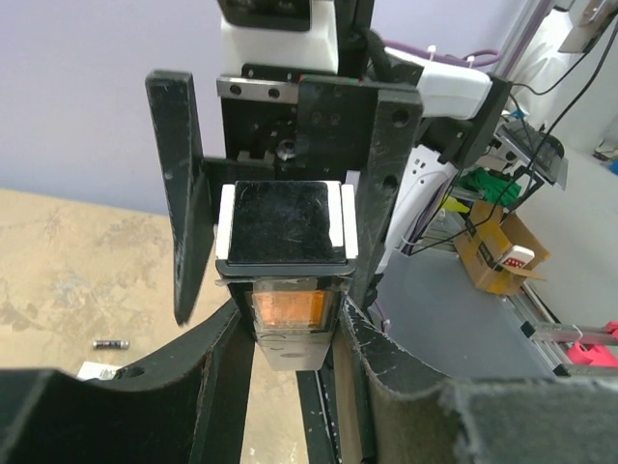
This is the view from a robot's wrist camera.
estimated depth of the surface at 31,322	49 centimeters
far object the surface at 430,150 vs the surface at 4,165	The surface at 4,165
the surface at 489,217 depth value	95 centimeters
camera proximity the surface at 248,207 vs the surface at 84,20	The surface at 248,207
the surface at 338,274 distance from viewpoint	8 centimeters
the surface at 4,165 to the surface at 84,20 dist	32 centimeters
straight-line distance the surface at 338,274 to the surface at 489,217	97 centimeters
